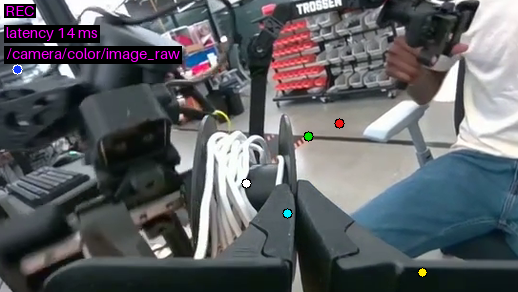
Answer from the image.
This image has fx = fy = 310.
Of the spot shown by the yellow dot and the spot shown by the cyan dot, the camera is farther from the spot shown by the cyan dot.
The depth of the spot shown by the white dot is 12 cm.
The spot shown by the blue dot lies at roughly 437 cm from the camera.
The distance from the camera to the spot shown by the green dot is 308 cm.
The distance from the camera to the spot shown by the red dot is 308 cm.
